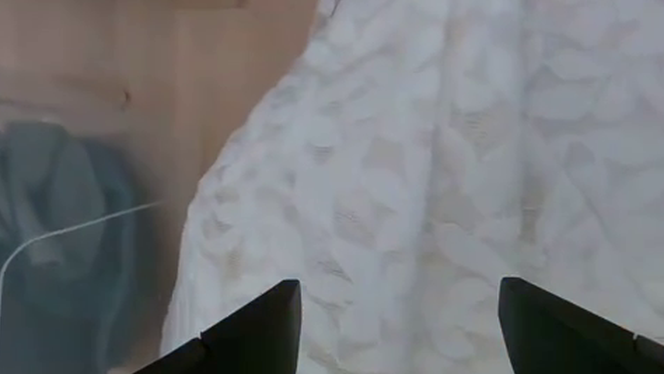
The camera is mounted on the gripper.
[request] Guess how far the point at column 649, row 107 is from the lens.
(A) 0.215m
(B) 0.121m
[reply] B
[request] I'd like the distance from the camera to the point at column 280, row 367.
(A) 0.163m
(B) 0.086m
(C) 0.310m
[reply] B
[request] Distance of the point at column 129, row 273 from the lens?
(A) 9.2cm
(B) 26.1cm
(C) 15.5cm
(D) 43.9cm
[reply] B
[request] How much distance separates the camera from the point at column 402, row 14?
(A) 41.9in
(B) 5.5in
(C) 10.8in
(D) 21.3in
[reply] B
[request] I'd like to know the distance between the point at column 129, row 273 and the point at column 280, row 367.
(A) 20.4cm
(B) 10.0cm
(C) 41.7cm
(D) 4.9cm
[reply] A
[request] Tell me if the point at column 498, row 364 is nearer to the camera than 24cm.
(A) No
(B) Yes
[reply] B
